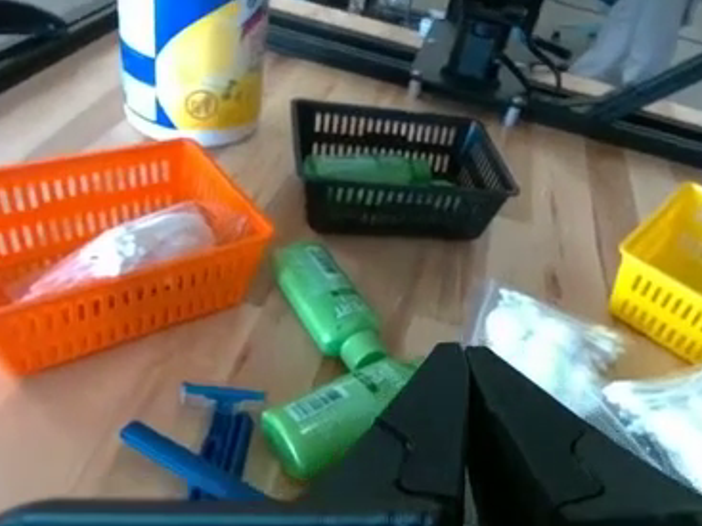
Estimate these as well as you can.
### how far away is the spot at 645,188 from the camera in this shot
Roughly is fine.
60 cm

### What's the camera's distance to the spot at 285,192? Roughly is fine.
49 cm

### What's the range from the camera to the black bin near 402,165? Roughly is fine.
49 cm

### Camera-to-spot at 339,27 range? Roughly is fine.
73 cm

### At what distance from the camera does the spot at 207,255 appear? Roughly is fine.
33 cm

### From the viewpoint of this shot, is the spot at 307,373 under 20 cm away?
nope

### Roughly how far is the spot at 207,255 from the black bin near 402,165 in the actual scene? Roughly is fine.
21 cm

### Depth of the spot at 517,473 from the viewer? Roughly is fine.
7 cm

